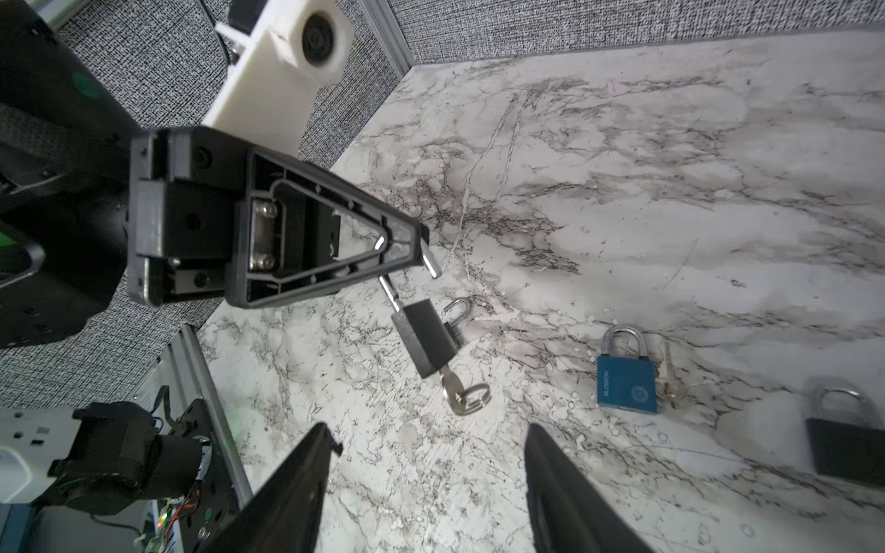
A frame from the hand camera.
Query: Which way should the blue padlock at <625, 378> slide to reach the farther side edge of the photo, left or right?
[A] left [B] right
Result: [A] left
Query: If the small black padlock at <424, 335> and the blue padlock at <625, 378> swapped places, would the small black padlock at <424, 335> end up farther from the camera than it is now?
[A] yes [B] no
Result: [A] yes
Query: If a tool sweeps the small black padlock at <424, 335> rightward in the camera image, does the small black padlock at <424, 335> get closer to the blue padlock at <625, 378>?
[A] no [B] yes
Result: [B] yes
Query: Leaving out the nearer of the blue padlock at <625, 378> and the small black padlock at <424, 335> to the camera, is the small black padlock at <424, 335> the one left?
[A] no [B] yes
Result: [A] no
